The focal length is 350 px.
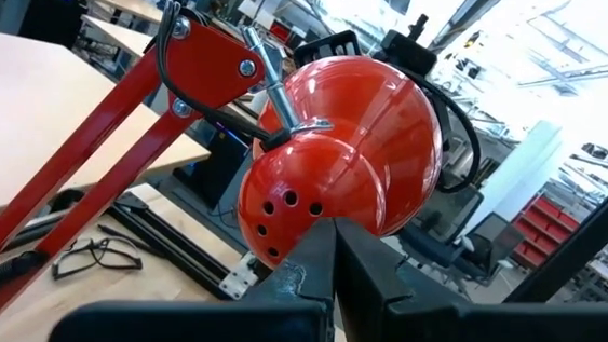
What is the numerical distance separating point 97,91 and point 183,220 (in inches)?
26.82

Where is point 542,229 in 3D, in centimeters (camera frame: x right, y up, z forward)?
(306.0, -74.8, 443.4)

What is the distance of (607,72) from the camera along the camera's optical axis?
12.520ft

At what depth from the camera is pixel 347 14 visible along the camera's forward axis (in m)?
5.297

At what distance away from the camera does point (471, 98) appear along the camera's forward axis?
507.6cm

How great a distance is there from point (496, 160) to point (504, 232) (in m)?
1.594

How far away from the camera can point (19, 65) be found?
3.437 feet

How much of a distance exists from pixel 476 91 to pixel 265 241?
562.7 cm

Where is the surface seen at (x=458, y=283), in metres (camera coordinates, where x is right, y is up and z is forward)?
(1.637, -1.191, 3.682)

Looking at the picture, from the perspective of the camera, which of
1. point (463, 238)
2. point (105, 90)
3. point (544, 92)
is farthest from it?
point (544, 92)

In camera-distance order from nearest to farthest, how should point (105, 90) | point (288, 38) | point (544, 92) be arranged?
point (105, 90), point (544, 92), point (288, 38)

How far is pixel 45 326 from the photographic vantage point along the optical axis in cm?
47.5

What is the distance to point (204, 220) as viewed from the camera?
2380 millimetres

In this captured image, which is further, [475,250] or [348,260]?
[475,250]

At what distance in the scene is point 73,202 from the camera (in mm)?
684

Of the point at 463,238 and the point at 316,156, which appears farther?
the point at 463,238

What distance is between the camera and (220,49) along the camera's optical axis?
0.155m

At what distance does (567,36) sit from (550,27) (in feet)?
0.679

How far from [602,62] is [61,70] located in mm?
5040

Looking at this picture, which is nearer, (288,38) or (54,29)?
(54,29)

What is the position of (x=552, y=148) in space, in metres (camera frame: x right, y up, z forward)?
(3.057, 0.279, 4.259)

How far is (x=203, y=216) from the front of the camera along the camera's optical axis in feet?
7.915

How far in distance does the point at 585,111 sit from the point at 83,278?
18.111 ft
